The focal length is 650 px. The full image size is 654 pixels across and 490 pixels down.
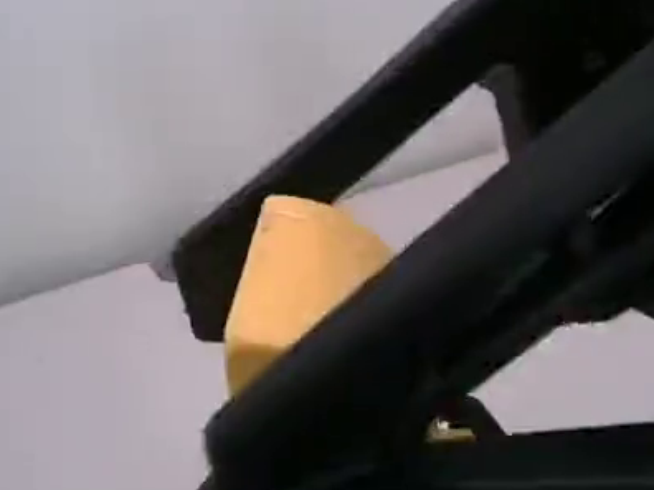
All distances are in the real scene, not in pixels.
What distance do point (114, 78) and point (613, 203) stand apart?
439 mm

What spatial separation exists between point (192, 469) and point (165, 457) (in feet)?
0.057

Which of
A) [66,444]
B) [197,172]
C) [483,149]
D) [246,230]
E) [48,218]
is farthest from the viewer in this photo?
[483,149]

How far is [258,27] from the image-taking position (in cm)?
47.2

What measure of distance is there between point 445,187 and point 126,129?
0.299 metres

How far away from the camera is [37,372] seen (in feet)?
1.354

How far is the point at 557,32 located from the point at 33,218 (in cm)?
43.1

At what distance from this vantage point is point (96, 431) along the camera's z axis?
38.1 cm

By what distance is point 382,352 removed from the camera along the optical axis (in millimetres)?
45

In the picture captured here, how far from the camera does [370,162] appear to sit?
10.0cm

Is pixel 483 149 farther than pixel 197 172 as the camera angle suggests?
Yes

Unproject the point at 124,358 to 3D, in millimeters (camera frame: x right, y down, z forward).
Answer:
(-128, 72, 424)

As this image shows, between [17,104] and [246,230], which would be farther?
[17,104]

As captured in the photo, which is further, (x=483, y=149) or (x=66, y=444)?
(x=483, y=149)

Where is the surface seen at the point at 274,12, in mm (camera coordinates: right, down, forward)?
(-38, -173, 472)

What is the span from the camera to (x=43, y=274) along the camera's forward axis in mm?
488

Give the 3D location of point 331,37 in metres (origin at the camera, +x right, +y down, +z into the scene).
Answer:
(0.003, -0.168, 0.511)

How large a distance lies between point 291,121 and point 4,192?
0.219m

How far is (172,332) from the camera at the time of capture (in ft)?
1.461

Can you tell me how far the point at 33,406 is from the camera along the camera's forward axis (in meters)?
0.392

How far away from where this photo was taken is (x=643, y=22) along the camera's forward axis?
9.2cm

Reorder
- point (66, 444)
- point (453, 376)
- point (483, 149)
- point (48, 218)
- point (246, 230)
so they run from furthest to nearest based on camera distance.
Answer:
1. point (483, 149)
2. point (48, 218)
3. point (66, 444)
4. point (246, 230)
5. point (453, 376)

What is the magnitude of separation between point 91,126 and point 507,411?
333 millimetres
